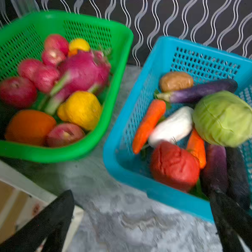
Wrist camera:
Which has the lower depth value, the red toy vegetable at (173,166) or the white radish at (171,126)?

the red toy vegetable

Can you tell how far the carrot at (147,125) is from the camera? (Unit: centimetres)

24.2 centimetres

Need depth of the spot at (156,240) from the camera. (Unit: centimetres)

20.7 centimetres

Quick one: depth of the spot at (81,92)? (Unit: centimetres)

26.6 centimetres

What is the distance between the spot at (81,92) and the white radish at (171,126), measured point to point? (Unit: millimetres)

174 millimetres

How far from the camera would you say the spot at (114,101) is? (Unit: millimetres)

224 millimetres

